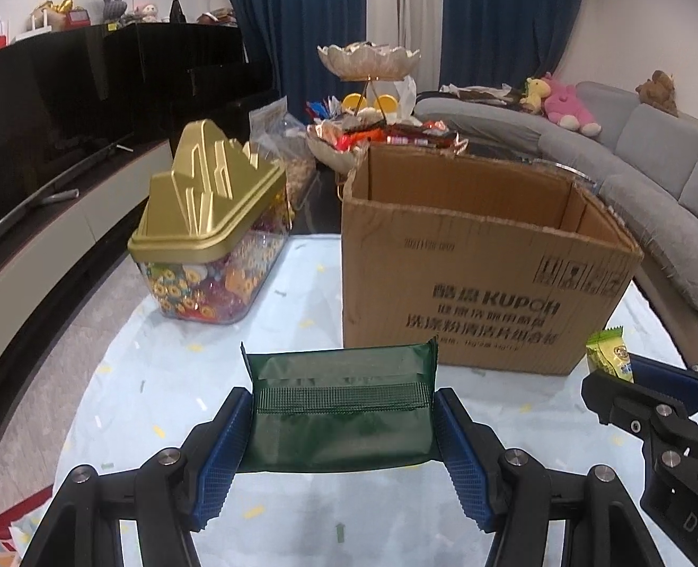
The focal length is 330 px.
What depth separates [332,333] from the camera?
1.025 feet

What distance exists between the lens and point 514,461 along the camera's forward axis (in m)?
0.068

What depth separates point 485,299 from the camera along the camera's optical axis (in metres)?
0.223

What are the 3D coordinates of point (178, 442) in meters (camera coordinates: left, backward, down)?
(0.139, -0.216, 0.127)

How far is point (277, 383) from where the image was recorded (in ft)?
0.363

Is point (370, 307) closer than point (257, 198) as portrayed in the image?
Yes

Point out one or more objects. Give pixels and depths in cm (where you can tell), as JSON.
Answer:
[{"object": "dark green snack packet", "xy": [340, 410], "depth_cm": 10.5}, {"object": "gold mountain-shaped lid", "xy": [210, 225], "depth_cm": 27.1}, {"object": "open brown cardboard box", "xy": [478, 278], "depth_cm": 21.3}, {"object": "grey sofa", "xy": [663, 172]}]

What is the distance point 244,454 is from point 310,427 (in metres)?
0.026

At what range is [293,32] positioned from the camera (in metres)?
1.932

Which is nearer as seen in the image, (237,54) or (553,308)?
(553,308)

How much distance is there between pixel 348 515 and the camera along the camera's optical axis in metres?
0.180

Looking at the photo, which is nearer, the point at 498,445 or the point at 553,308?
the point at 498,445

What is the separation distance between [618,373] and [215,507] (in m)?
0.158

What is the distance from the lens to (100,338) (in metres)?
0.837

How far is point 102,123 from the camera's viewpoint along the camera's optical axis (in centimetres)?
113.9

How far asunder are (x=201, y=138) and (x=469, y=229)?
26.6 centimetres

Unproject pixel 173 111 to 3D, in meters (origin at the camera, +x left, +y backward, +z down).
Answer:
(0.875, -1.316, -0.897)

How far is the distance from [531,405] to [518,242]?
0.152m
